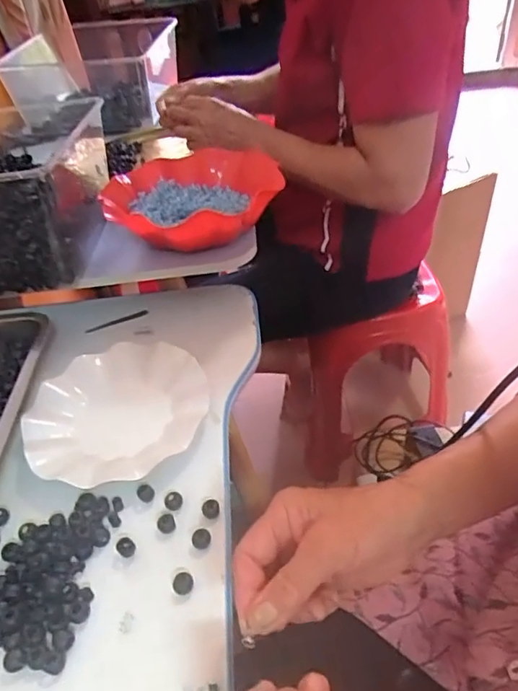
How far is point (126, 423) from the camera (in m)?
0.52
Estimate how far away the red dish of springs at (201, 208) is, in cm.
67.4
